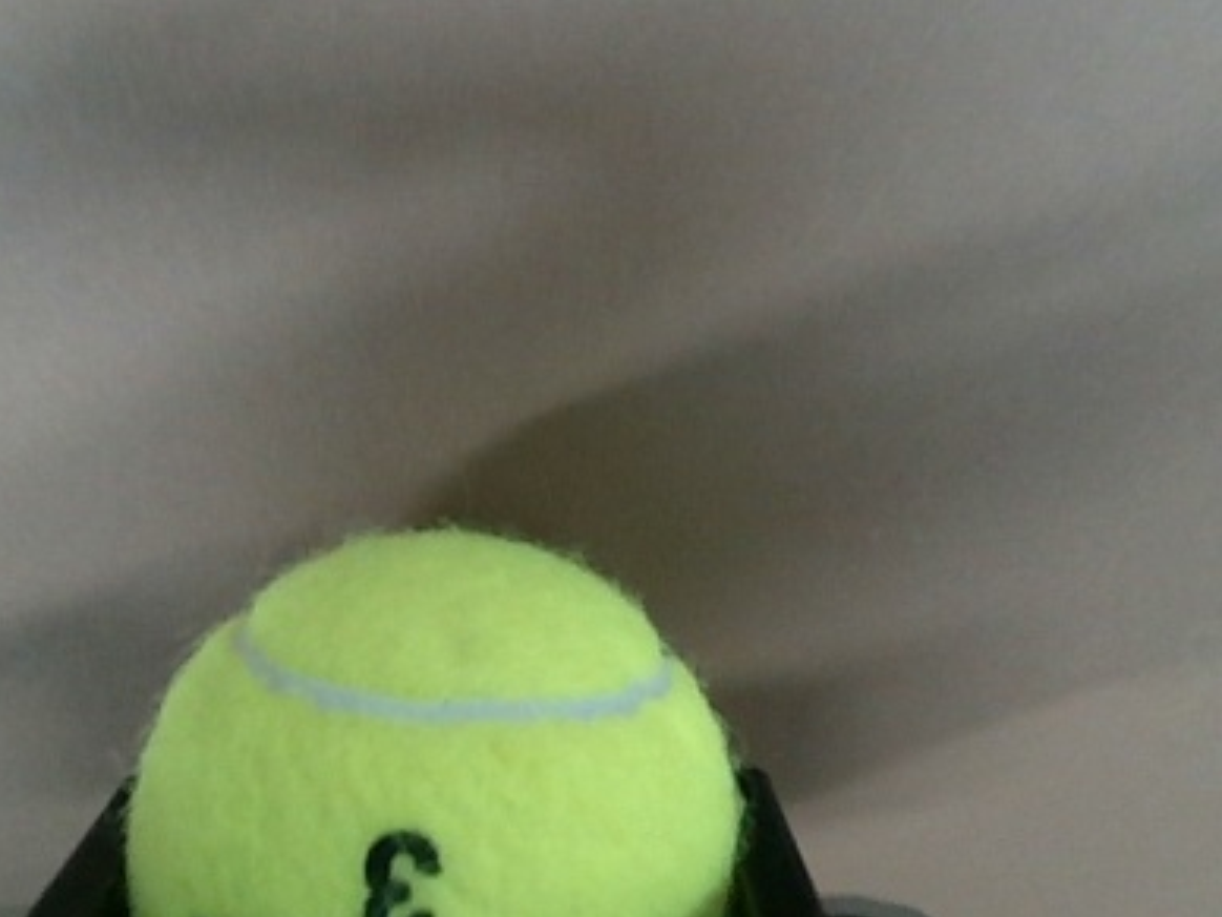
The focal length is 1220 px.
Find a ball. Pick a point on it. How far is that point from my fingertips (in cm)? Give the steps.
Where the fingertips would meet: at (446, 824), depth ≈ 16.4 cm
Ball: at (433, 808), depth ≈ 11.7 cm
Forward = object depth - fingertip depth = 11.7 - 16.4 = -4.7 cm
Right of the fingertips ≈ 0.2 cm
Down from the fingertips ≈ -1.9 cm
Distance = √(forward² + right² + down²) = √((-4.7)² + 0.2² + (-1.9)²) = 5.1 cm
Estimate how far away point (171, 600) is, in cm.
17.0
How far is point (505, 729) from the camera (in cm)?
12.1
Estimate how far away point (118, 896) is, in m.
0.129
